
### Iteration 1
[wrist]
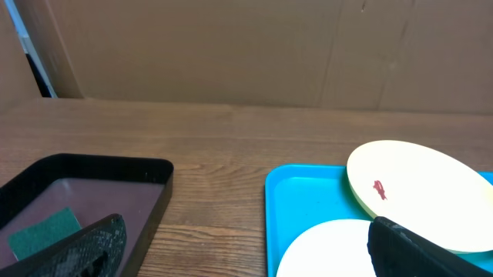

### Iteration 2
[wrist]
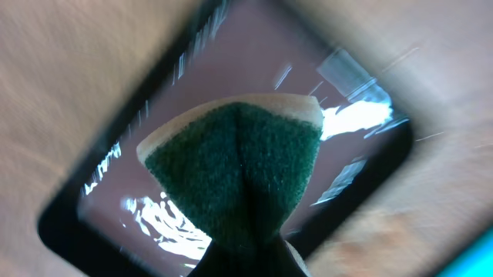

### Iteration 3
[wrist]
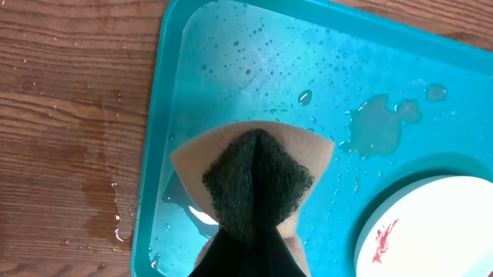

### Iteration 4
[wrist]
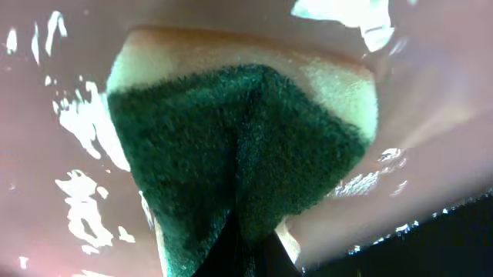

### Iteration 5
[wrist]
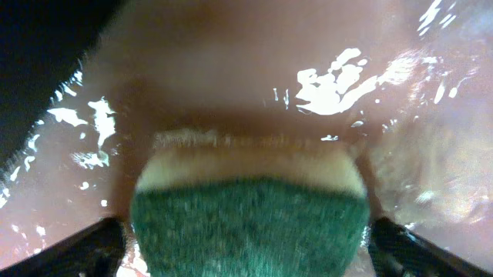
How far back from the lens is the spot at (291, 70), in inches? 2.8 inches
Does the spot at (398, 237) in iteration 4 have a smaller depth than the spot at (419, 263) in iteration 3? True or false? True
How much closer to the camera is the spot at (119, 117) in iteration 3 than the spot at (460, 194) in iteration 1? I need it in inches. 4.9 inches
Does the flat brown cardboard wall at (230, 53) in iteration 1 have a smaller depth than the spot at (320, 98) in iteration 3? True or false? False
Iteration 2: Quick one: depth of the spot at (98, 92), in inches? 8.6 inches
